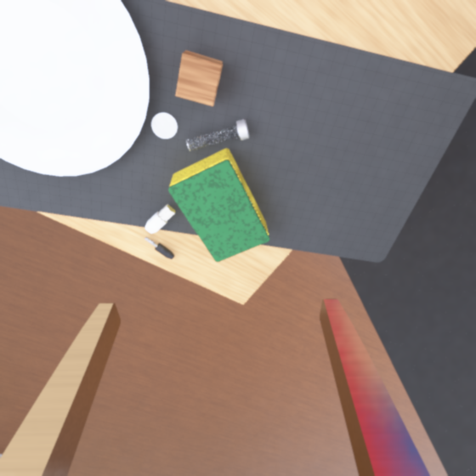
> Which is closer, the plug @ [159, 219] or the sponge @ [219, 206], to the gripper fingertips?
(A) the plug
(B) the sponge
B
> left/right distance from the fingertips to the plate @ [69, 84]
(A) left by 0.147 m
(B) right by 0.147 m
A
> In the left-right direction, how far is the block @ [198, 77] from the fingers?
(A) left by 0.025 m
(B) right by 0.025 m
A
